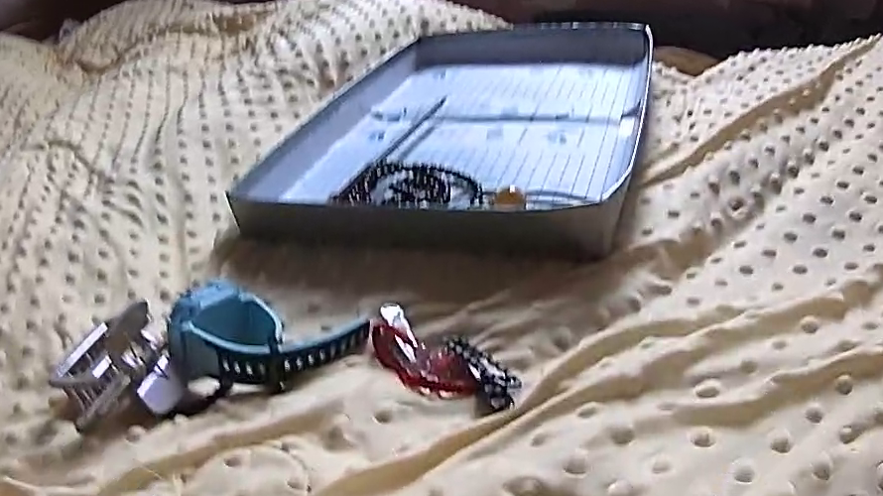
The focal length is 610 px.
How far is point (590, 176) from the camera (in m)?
0.374
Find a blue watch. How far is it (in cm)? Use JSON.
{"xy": [210, 336], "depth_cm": 27.0}
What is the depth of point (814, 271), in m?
0.274
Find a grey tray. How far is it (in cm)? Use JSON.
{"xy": [535, 108], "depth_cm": 46.5}
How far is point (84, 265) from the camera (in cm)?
34.9
